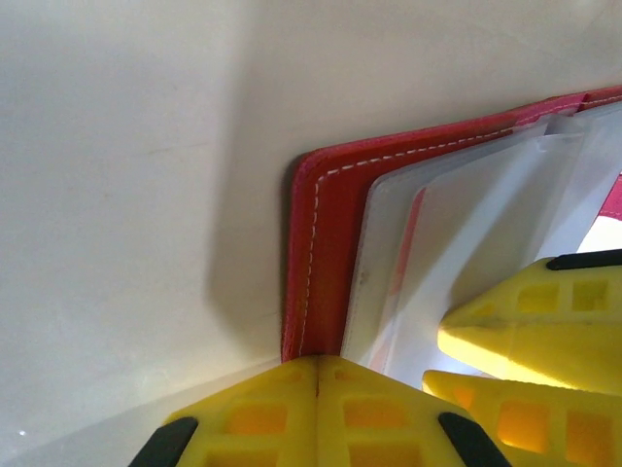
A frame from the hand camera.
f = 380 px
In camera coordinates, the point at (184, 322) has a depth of 6 cm.
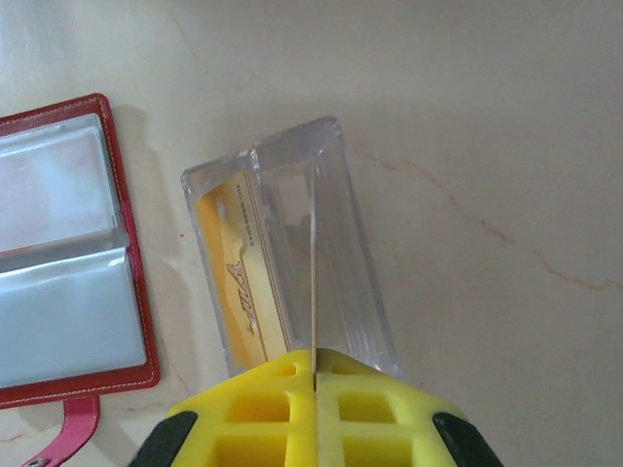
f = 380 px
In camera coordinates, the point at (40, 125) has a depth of 21 cm.
